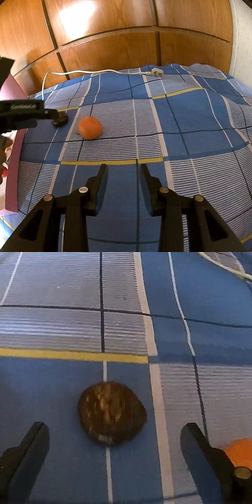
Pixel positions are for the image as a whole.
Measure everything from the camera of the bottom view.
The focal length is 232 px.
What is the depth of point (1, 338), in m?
0.174
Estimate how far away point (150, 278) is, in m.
0.234
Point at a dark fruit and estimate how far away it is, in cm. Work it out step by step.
Position in the image: (112, 419)
Edges: (96, 383), (126, 442)
Apparent span = √((126 − 96)² + (442 − 383)²) = 66 px
Real span ≈ 4.3 cm
Distance = focal length × real span / apparent span = 232 × 4.3 / 66 = 15.1 cm
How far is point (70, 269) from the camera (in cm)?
22.5
